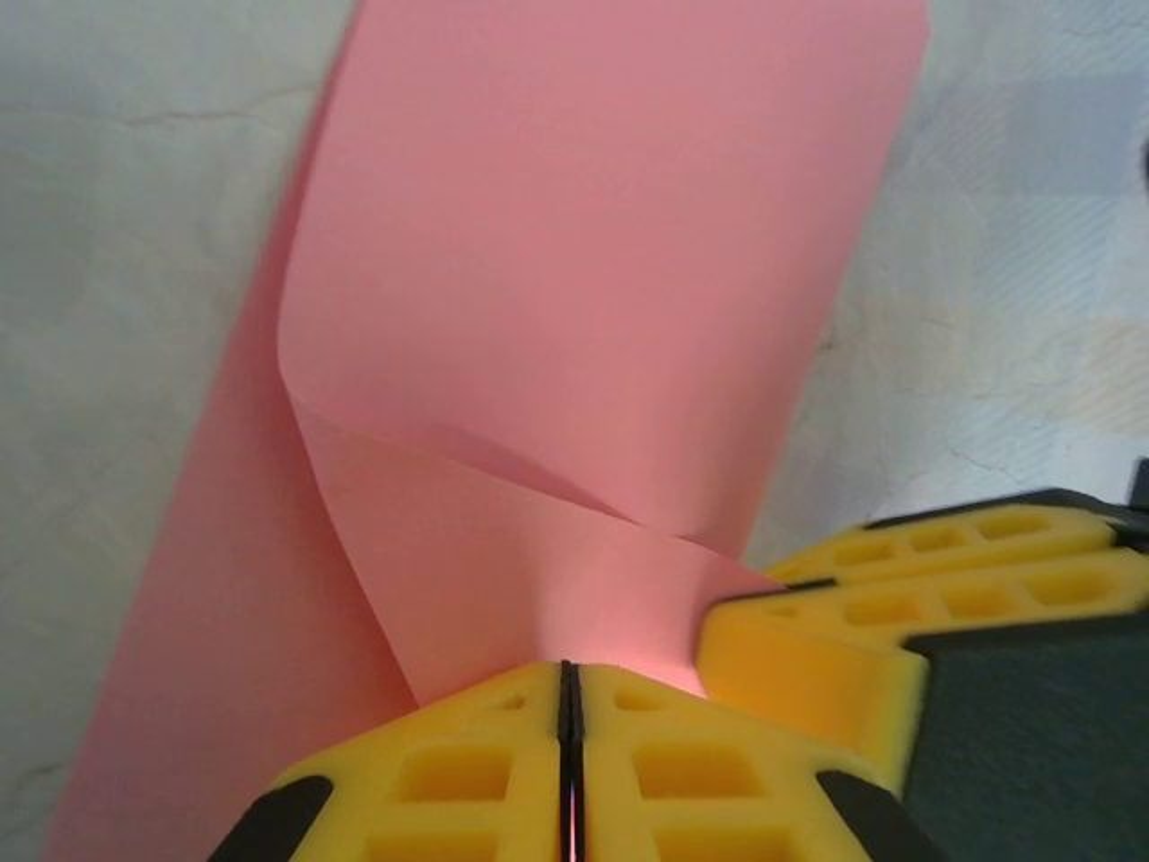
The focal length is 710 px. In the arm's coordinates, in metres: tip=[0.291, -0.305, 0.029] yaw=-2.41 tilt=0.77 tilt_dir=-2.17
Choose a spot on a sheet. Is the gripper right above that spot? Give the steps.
Sheet: at (593, 270)
Where the gripper would land: (518, 665)
Gap right in the image: about 0.013 m
Gap up in the image: about 0.054 m
Image right, in the arm's axes = (cos(yaw), sin(yaw)) = (cos(-2.41), sin(-2.41)) = (-0.744, -0.668)
Image up, in the arm's axes = (-sin(yaw), cos(yaw)) = (0.668, -0.744)
Move = gap right * image right + gap up * image up = 0.013 * (-0.744, -0.668) + 0.054 * (0.668, -0.744) = (0.026, -0.049) m
New position = tip + move = (0.291, -0.305) + (0.026, -0.049) = (0.317, -0.354) m
Length of the move = sqrt(0.026^2 + (-0.049)^2) = 0.055 m
Lined up (within 0.02 m)? 0.055 >= 0.02, so no
